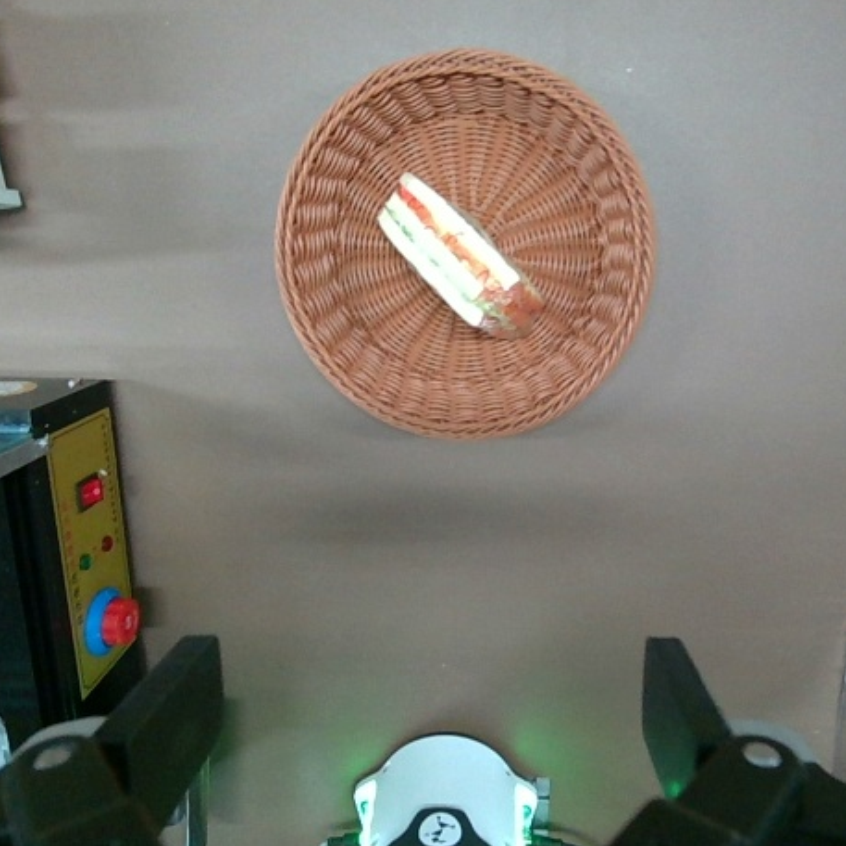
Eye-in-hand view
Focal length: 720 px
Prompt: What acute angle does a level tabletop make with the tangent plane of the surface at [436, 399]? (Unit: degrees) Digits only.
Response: 50

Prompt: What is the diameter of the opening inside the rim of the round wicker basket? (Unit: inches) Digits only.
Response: 10.8

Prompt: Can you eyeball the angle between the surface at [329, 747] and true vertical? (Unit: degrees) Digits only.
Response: 90

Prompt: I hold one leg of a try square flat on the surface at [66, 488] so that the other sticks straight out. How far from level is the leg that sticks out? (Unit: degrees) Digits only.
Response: 1

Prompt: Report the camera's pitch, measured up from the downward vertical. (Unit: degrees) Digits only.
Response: 16

